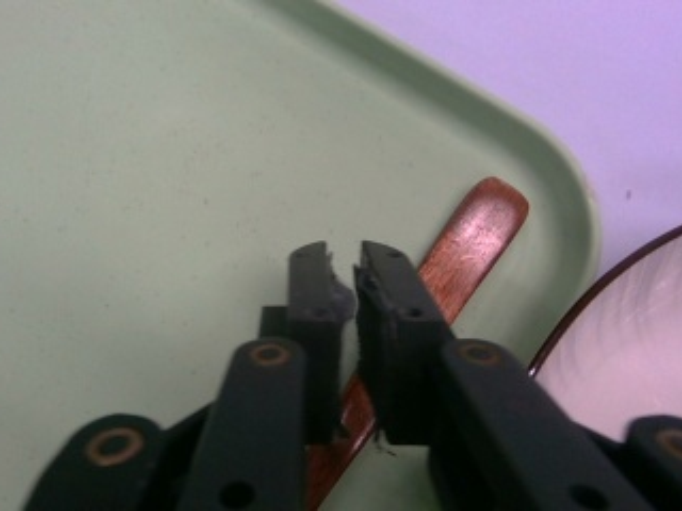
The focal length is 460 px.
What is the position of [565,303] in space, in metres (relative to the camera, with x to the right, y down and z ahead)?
(0.055, 0.012, 0.119)

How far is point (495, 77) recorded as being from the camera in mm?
148

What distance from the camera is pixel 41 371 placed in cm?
11.5

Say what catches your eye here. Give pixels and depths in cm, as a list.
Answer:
- green tray (67, 160): 12.9 cm
- dark wooden spoon (476, 235): 12.7 cm

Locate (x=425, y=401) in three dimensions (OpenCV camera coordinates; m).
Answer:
(0.014, 0.024, 0.077)

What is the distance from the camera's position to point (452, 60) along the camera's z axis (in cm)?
14.9

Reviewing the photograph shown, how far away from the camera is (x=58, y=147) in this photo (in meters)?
0.130

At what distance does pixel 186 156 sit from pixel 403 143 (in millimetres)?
63

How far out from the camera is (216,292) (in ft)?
0.403

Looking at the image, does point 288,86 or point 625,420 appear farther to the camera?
point 288,86

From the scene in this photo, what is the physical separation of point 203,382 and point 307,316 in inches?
2.21

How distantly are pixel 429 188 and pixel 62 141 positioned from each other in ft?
0.356

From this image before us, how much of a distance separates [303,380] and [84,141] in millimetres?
110

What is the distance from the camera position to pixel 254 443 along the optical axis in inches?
2.06

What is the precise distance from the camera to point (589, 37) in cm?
15.4

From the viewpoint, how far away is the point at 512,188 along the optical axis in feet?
0.427

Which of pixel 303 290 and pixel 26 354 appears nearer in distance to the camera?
pixel 303 290
